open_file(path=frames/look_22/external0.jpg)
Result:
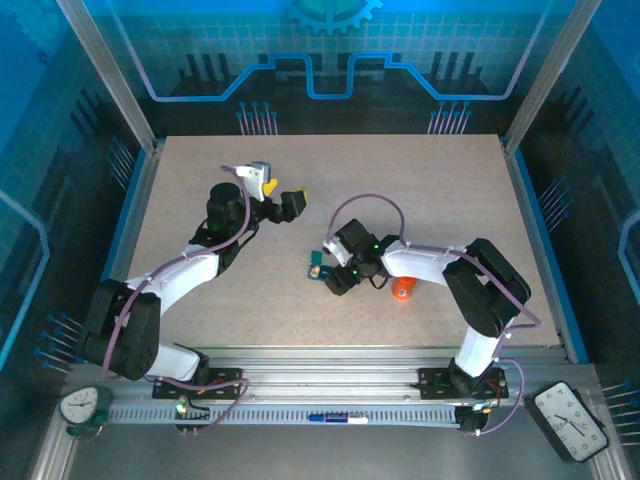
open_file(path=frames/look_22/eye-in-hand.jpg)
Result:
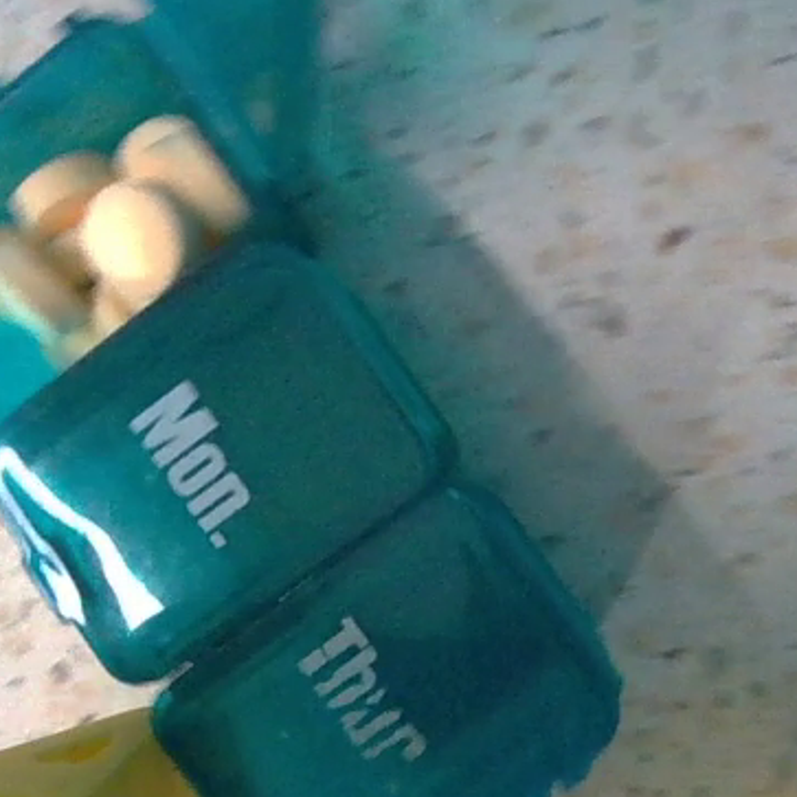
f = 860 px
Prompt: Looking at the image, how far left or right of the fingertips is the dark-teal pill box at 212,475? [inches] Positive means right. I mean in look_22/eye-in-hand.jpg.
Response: -1.1

